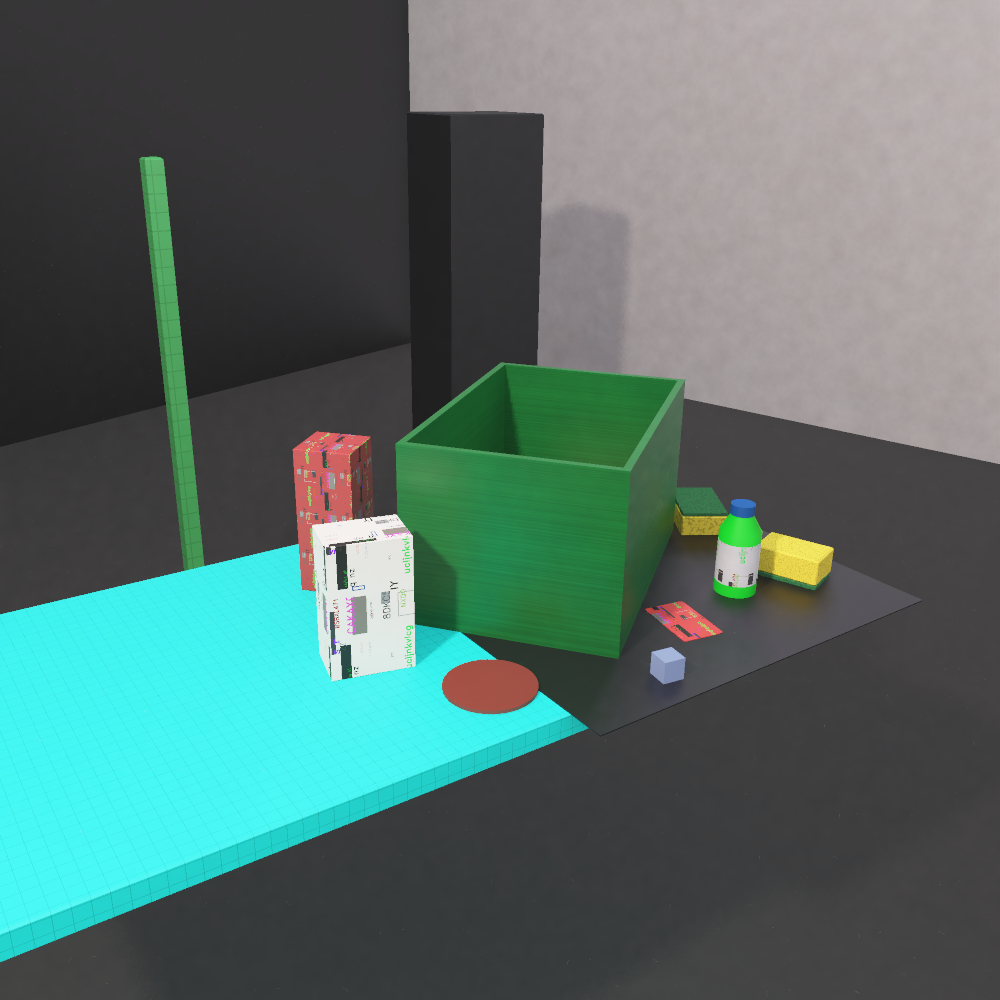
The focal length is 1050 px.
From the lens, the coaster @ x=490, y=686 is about 1.09 m away.
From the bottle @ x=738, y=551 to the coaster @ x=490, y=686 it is 0.37 m.
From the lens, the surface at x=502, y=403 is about 1.49 m away.
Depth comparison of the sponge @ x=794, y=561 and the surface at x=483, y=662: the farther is the sponge @ x=794, y=561.
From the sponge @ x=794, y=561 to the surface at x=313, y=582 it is 0.60 m.
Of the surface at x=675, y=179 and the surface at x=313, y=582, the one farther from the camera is the surface at x=675, y=179.
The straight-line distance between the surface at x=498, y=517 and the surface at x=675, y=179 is 3.79 m.
